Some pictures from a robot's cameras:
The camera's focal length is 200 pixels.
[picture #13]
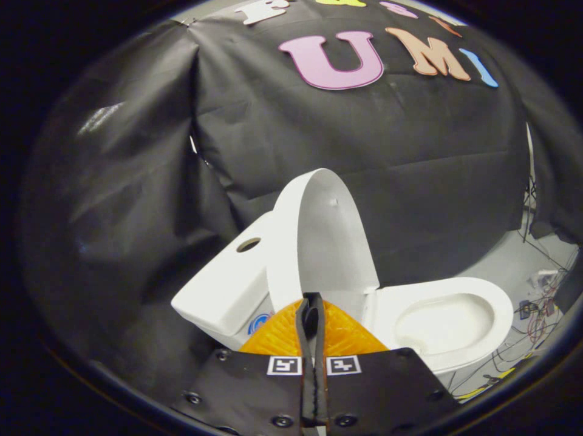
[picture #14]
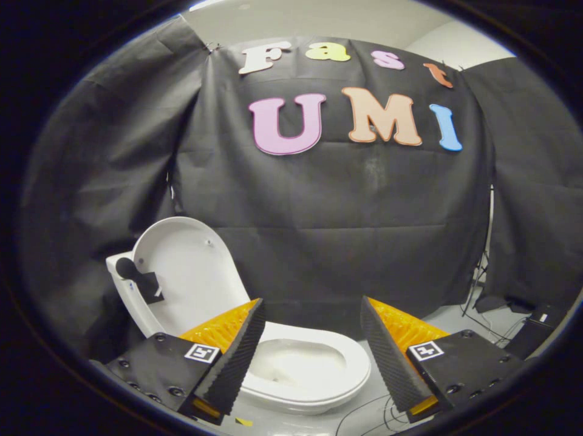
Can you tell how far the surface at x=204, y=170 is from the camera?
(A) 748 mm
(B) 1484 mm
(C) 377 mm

A

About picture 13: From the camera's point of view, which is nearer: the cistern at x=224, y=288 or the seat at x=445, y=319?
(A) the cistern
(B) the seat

A

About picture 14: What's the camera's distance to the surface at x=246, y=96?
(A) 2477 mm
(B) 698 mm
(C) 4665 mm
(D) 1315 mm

B

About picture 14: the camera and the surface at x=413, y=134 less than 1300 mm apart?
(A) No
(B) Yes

B

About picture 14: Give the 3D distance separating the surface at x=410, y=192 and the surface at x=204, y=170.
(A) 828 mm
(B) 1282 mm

A

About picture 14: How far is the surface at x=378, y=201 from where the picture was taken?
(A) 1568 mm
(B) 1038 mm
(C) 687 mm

C

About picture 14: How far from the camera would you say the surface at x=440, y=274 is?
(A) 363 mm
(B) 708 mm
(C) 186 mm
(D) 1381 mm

B

